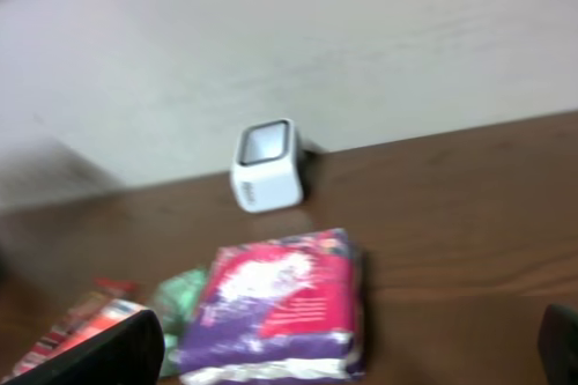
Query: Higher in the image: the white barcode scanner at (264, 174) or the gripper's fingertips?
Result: The white barcode scanner at (264, 174) is higher in the image.
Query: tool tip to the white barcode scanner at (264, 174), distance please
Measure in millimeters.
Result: That's about 408 millimeters.
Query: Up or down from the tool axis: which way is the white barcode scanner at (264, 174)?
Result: Shift down.
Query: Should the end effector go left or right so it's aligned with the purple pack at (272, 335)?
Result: That's left.
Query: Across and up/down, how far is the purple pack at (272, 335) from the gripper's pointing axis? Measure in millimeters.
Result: Shift 49 millimeters left and 110 millimeters down.
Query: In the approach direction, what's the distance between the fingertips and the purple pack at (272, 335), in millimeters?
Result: The purple pack at (272, 335) is 118 millimeters ahead.
